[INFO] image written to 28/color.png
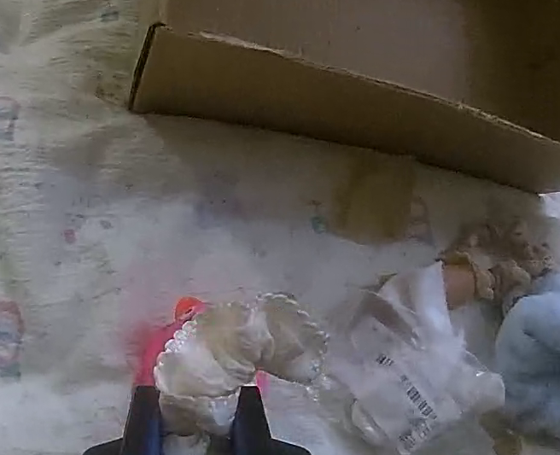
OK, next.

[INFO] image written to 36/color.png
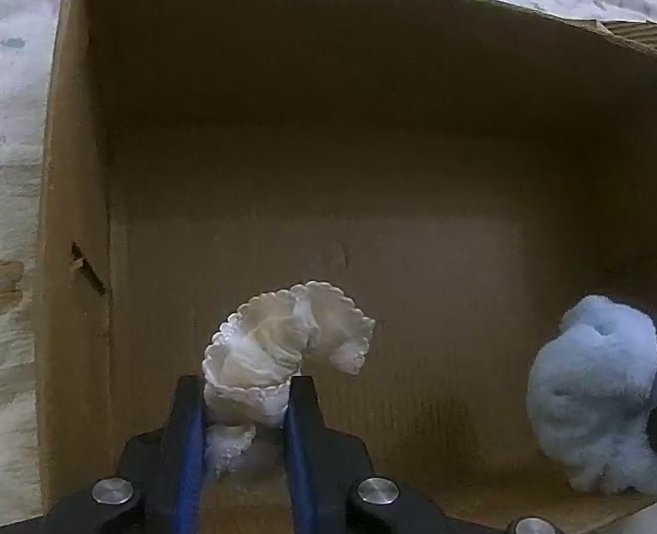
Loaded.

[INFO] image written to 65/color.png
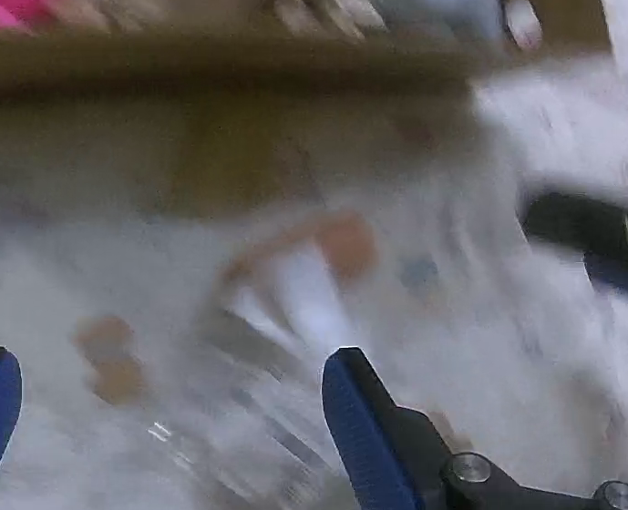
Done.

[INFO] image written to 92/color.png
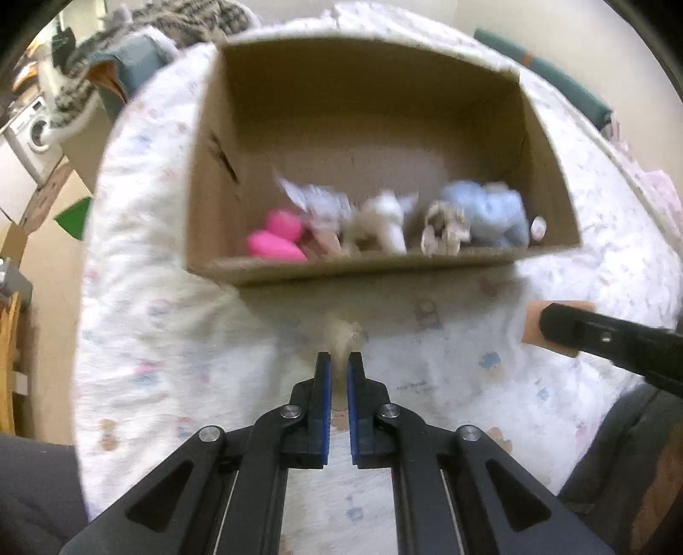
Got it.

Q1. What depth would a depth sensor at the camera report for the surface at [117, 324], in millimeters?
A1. About 164 millimeters

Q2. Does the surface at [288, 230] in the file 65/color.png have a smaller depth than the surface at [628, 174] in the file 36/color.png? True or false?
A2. True

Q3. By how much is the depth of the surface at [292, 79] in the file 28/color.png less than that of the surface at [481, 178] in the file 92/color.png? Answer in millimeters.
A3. 68 millimeters

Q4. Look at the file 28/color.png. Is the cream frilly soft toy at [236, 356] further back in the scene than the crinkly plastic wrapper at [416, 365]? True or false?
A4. False

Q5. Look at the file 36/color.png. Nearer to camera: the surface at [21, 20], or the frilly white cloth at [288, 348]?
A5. The frilly white cloth at [288, 348]

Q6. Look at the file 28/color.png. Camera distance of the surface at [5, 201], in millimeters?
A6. About 190 millimeters

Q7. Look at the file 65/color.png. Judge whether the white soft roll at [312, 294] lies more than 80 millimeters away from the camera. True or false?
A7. True

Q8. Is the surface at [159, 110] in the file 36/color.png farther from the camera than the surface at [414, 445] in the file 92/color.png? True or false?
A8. True

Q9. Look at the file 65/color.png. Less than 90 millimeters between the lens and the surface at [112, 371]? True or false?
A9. False

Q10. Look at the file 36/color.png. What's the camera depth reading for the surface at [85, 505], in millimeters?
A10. About 69 millimeters

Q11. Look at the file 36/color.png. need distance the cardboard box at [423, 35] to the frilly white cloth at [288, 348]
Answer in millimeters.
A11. About 139 millimeters

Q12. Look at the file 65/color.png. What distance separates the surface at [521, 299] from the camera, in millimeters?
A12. About 240 millimeters

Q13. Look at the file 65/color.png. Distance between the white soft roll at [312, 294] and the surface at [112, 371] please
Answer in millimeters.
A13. About 68 millimeters

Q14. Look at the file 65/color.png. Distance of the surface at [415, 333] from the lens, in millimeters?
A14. About 217 millimeters

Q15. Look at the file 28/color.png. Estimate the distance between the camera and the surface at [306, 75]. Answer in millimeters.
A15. About 184 millimeters

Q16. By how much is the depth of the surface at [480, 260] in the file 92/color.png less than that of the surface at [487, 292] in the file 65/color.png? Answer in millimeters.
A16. 38 millimeters

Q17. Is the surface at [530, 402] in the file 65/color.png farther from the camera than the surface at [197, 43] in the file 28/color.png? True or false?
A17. True

